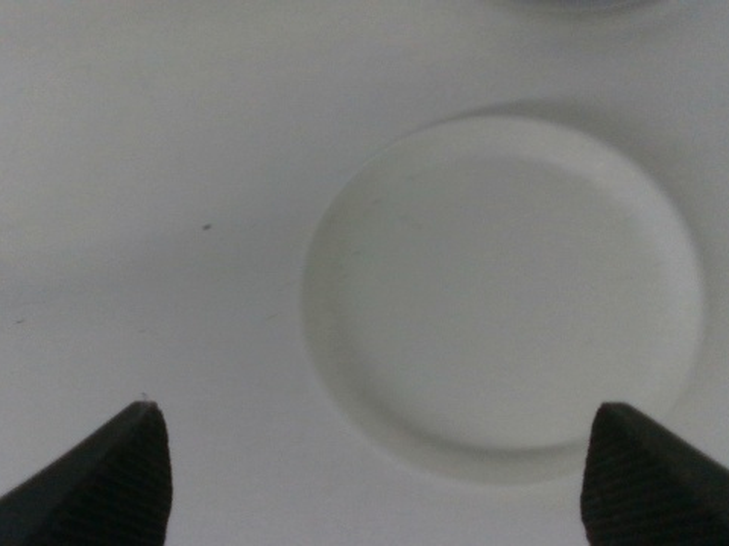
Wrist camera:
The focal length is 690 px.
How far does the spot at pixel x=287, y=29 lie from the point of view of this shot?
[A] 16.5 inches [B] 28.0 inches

A

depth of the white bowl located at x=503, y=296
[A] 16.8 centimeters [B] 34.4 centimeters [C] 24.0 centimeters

B

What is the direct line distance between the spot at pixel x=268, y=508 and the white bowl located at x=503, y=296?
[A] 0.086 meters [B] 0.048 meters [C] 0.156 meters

C

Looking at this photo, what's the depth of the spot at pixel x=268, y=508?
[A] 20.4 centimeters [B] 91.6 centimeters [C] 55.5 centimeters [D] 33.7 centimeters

D

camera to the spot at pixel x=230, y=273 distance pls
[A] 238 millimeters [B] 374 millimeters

B

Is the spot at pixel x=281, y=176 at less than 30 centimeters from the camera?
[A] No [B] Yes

A

